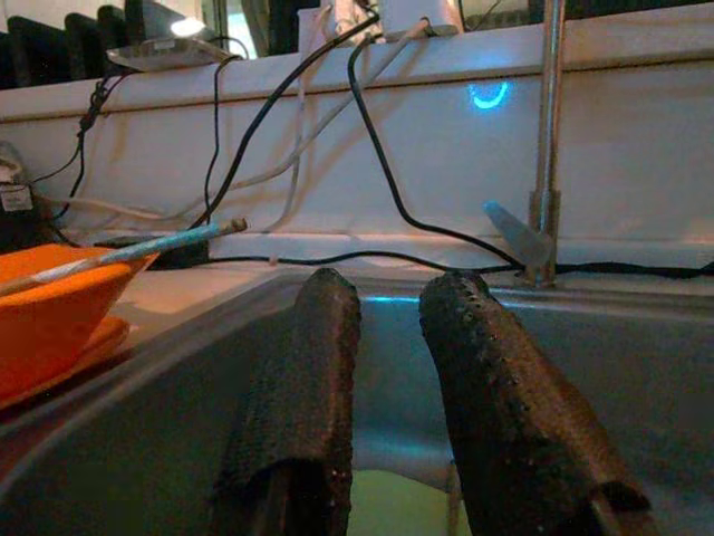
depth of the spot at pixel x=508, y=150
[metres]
0.434m.
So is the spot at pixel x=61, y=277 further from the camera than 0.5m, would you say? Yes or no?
No.
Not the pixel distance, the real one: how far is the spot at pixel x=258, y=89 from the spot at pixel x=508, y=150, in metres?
0.275m.
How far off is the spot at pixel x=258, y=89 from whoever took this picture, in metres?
0.494m.
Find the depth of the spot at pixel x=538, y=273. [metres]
0.402m.
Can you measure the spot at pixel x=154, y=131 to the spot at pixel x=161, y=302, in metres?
0.263m.
